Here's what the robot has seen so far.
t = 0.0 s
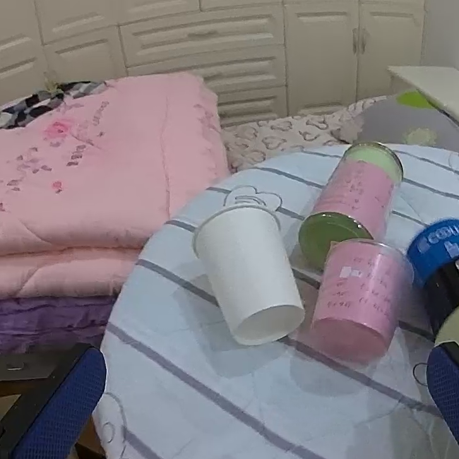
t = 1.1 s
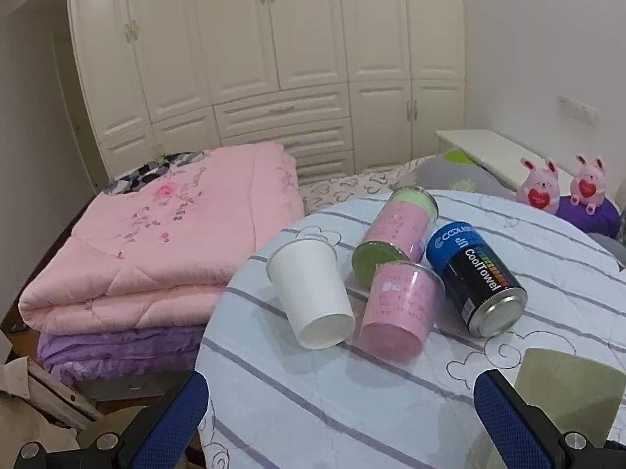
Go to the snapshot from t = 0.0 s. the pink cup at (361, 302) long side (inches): 3.4
